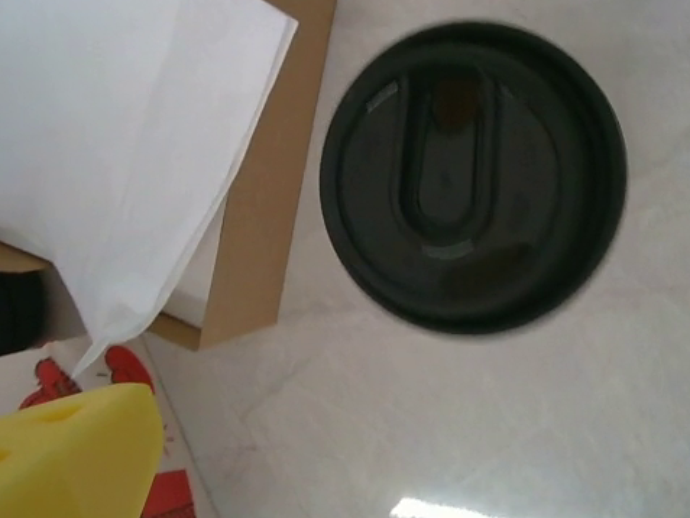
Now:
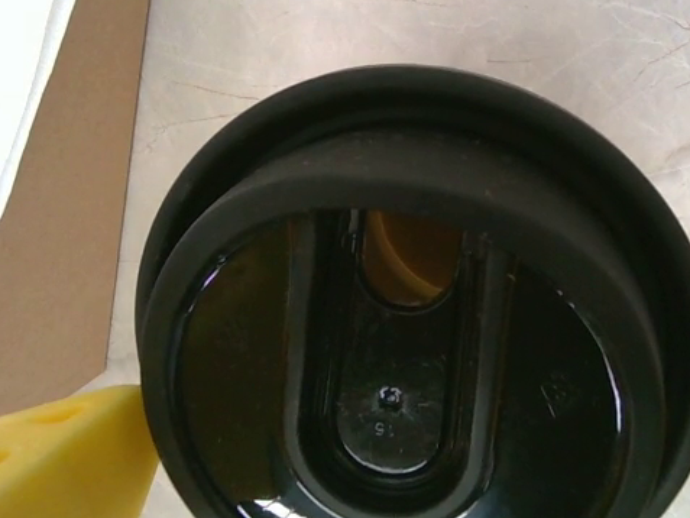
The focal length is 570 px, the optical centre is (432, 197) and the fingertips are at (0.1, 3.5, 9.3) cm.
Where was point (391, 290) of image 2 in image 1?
[442, 123]
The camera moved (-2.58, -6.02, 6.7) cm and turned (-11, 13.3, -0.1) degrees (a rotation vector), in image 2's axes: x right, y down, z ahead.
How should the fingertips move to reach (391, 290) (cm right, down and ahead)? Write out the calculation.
In image 1: (442, 123)
Lens distortion: small
With the camera's turn undone = (442, 123) rotated by (11, -13.3, 0.1) degrees = (305, 4)
Disparity in y = 4 - 290 = -286 px
Pixels from centre = 4 - 197 = -193 px
Depth = (focal length × move down - pixels from centre × move ahead) / disparity = (570 × (-6.02) - (-193) × 6.7) / (-286) = (-3431.4 - (-1293.1)) / (-286) = -2138.3 / (-286) = 7.5 cm
Right of the camera = (x - centre x) × depth / focal length = (391 - 432) × 7.5 / 570 = -0.5 cm
Down from the camera = (y - centre y) × depth / focal length = (290 - 197) × 7.5 / 570 = 1.2 cm
From the fingertips = (right, down, depth) - fingertips = (-0.5, 1.2, 7.5) - (0.1, 3.5, 9.3) = (-0.6, -2.3, -1.8) cm
Would the fingertips close on that exact spot? no
